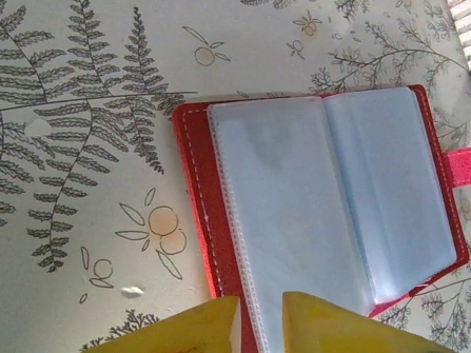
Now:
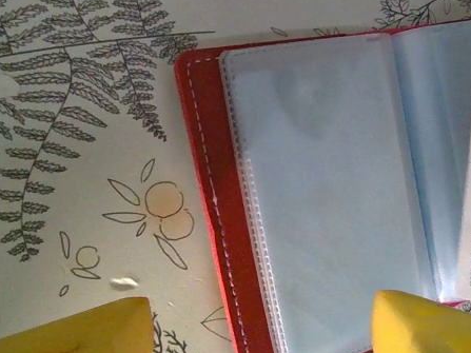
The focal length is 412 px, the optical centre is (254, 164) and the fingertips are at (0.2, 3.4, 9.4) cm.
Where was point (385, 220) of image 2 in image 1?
[330, 236]
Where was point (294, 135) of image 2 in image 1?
[262, 168]
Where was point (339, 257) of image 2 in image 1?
[300, 264]
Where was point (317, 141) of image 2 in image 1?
[279, 173]
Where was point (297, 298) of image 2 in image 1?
[271, 297]
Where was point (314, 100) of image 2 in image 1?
[274, 143]
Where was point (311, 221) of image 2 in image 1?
[278, 235]
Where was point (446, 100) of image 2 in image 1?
[364, 145]
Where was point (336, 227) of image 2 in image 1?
[297, 240]
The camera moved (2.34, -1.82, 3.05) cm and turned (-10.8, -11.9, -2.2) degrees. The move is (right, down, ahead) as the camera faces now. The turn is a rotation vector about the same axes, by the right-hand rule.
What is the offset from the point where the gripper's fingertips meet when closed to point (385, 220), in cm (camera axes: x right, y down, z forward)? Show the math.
Same point in image 1: (330, 236)
Lens distortion: small
Corrected for the turn = (330, 236) rotated by (10.8, 11.9, 2.2) degrees = (420, 164)
Shift in y = 164 − 220 = -56 px
Pixels from centre = 164 − 164 = 0 px
Depth = (focal length × move down − pixels from centre × move ahead) / shift = (412 × (-1.82) − 0 × 3.05) / (-56) = (-749.84 − 0) / (-56) = -749.84 / (-56) = 13.4 cm
Right of the camera = (x − centre x) × depth / focal length = (385 − 254) × 13.4 / 412 = 4.3 cm
Down from the camera = (y − centre y) × depth / focal length = (220 − 164) × 13.4 / 412 = 1.8 cm
Offset = (right, down, depth) − fingertips = (4.3, 1.8, 13.4) − (0.2, 3.4, 9.4) = (4.1, -1.6, 4.0) cm
Between the fingers? no
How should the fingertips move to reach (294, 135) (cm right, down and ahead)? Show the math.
Same point in image 1: (262, 168)
Lens distortion: small
Corrected for the turn = (262, 168) rotated by (10.8, 11.9, 2.2) degrees = (352, 90)
Shift in x = 352 − 294 = 58 px
Pixels from centre = 352 − 254 = 98 px
Depth = (focal length × move right − pixels from centre × move ahead) / shift = (412 × 2.34 − 98 × 3.05) / 58 = (964.08 − 298.9) / 58 = 665.18 / 58 = 11.5 cm
Right of the camera = (x − centre x) × depth / focal length = (294 − 254) × 11.5 / 412 = 1.1 cm
Down from the camera = (y − centre y) × depth / focal length = (135 − 164) × 11.5 / 412 = -0.8 cm
Offset = (right, down, depth) − fingertips = (1.1, -0.8, 11.5) − (0.2, 3.4, 9.4) = (0.9, -4.2, 2.1) cm
Between the fingers? no
